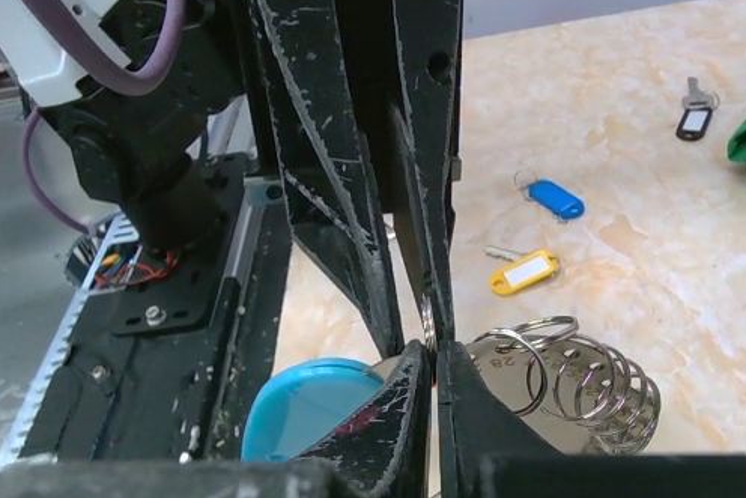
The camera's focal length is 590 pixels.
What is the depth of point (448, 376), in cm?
11.5
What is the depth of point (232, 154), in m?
0.533
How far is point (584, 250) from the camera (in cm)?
40.8
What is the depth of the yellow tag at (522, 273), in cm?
40.2
